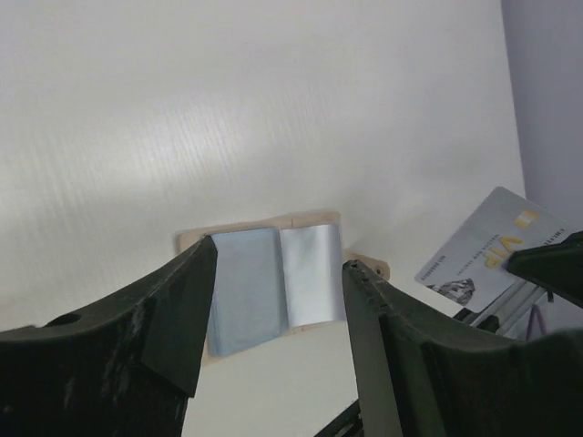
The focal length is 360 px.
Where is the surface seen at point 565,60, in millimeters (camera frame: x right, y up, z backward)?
(413, 247, -537)

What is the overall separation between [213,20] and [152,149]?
116 mm

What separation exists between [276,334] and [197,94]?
0.204m

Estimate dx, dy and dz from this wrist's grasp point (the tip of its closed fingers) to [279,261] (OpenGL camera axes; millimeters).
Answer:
(-6, -14, -154)

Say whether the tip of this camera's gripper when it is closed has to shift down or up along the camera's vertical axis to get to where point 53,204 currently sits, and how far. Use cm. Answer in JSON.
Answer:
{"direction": "up", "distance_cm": 3.0}

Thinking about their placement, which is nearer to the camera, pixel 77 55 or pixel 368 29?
pixel 77 55

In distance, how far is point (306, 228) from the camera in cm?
32.0

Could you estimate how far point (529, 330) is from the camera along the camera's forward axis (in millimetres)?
614

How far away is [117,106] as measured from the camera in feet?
0.781

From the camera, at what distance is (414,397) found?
64 millimetres

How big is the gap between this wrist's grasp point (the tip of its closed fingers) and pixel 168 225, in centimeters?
14.0

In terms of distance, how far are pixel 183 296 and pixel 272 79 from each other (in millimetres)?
249

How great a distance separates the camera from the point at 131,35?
0.243m

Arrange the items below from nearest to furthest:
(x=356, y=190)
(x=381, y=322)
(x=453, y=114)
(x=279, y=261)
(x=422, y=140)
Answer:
(x=381, y=322) < (x=279, y=261) < (x=356, y=190) < (x=422, y=140) < (x=453, y=114)

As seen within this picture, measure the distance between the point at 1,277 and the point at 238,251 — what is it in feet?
0.483

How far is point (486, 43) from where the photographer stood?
1.706ft

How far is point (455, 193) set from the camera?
474mm

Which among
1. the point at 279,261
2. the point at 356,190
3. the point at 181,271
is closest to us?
the point at 181,271

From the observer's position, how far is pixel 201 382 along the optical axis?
275 mm

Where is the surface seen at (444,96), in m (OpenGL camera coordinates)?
(0.196, 0.164, -0.459)

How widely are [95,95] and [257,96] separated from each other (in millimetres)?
123

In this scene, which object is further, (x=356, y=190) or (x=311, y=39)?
(x=356, y=190)

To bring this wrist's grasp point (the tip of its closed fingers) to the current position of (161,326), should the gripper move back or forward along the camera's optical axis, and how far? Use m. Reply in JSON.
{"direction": "back", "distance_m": 0.059}

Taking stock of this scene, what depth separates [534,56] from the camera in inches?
22.17

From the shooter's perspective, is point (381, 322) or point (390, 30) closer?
point (381, 322)

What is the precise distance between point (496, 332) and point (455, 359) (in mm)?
603

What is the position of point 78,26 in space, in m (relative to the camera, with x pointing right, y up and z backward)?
(-0.137, 0.125, -0.225)
